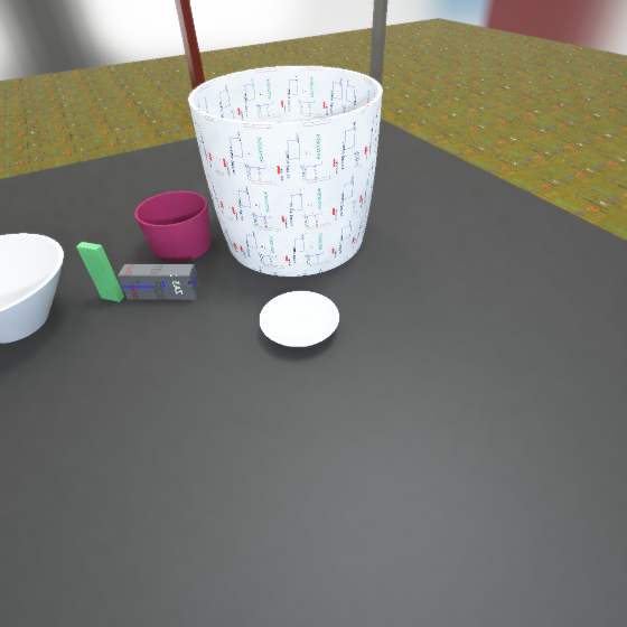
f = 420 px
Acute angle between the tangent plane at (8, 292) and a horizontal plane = 56 deg
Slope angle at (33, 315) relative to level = 57 deg
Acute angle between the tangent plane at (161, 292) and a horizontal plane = 90 deg
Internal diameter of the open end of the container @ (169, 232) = 8.3 cm
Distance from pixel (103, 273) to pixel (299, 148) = 25.0 cm
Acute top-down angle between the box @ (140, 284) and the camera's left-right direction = 2 deg
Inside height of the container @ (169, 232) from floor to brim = 5.0 cm
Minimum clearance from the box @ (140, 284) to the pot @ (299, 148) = 5.8 cm
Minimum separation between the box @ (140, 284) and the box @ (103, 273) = 0.5 cm
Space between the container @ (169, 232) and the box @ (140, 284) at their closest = 4.7 cm
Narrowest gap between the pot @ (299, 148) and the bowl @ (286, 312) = 4.6 cm
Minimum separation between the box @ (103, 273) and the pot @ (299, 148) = 13.1 cm
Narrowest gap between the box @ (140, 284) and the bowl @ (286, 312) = 8.9 cm
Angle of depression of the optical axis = 43 deg
